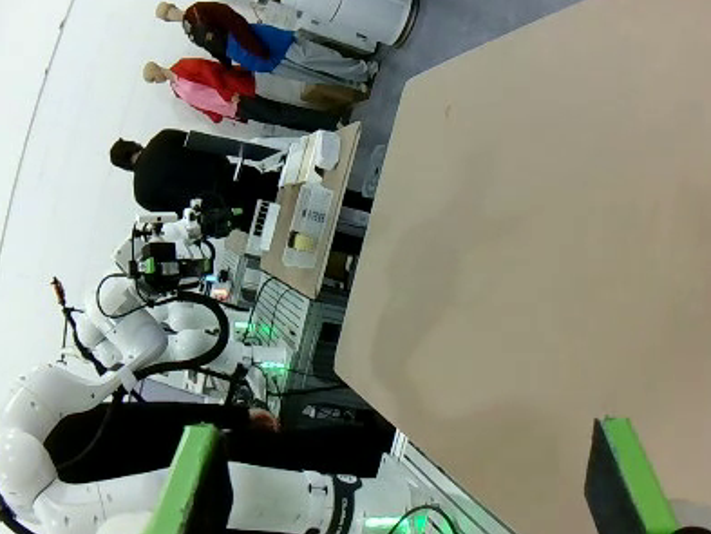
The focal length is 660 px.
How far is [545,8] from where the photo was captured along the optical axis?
255.8 centimetres

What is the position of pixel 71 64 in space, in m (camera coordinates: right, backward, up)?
(-2.359, -4.903, 1.653)

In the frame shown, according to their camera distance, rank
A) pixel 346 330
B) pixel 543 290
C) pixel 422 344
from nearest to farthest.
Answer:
pixel 543 290
pixel 422 344
pixel 346 330

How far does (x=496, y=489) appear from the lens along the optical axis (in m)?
0.666

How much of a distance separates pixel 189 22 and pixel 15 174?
73.71 inches

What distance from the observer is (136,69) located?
5.102m

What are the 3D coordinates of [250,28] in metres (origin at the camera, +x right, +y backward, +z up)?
(-0.791, -4.613, 1.763)

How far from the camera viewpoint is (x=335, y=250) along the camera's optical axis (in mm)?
2219

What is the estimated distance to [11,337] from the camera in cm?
491.5

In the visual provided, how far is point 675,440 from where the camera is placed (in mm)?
458

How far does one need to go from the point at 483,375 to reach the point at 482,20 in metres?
2.812

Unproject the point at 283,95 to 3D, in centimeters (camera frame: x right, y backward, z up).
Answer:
(-59.5, -518.8, 139.0)

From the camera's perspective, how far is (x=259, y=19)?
5013 mm

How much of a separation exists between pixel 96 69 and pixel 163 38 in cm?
62.2

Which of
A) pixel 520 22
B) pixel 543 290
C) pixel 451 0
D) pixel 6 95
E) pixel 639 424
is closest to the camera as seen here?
pixel 639 424

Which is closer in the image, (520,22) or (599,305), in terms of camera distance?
(599,305)

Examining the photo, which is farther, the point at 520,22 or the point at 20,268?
the point at 20,268

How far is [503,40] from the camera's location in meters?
0.906

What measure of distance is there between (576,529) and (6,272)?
5.309 metres

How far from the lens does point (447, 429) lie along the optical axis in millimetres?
797

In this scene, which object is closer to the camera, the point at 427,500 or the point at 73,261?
the point at 427,500

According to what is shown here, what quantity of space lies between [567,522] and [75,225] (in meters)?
5.180

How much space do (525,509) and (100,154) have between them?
202.77 inches
